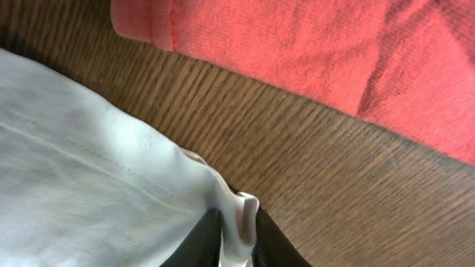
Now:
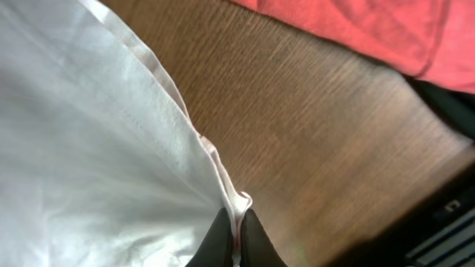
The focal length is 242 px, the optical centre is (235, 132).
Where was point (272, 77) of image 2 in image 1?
[358, 198]
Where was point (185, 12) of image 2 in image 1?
[236, 110]
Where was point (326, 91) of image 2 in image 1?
[442, 218]
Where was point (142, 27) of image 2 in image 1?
[170, 128]
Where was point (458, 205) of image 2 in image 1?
out of view
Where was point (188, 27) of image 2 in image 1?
[240, 130]
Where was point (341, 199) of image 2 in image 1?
out of view
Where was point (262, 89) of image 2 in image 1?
[341, 211]
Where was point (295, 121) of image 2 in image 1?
[384, 251]
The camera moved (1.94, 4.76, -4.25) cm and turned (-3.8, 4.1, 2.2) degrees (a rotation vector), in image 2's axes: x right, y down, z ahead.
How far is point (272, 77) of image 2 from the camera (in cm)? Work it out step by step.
Same point in image 1: (358, 198)
Lens distortion: small
Without the rotation = (358, 198) rotated by (3.8, -4.1, -2.2) degrees = (337, 175)
Disparity in y = 175 − 77 = 98 px
Pixels from centre = 175 − 132 = 43 px
Depth = (focal length × move down − pixels from centre × move ahead) ÷ disparity = (242 × 4.76 − 43 × (-4.25)) ÷ 98 = (1151.92 − (-182.75)) ÷ 98 = 1334.67 ÷ 98 = 13.6 cm
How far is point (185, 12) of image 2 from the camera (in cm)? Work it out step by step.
Same point in image 1: (236, 110)
Lens distortion: small
Without the rotation = (236, 110) rotated by (3.8, -4.1, -2.2) degrees = (217, 94)
Disparity in y = 94 − 12 = 82 px
Pixels from centre = 94 − 132 = -38 px
Depth = (focal length × move down − pixels from centre × move ahead) ÷ disparity = (242 × 4.76 − (-38) × (-4.25)) ÷ 82 = (1151.92 − 161.5) ÷ 82 = 990.42 ÷ 82 = 12.1 cm
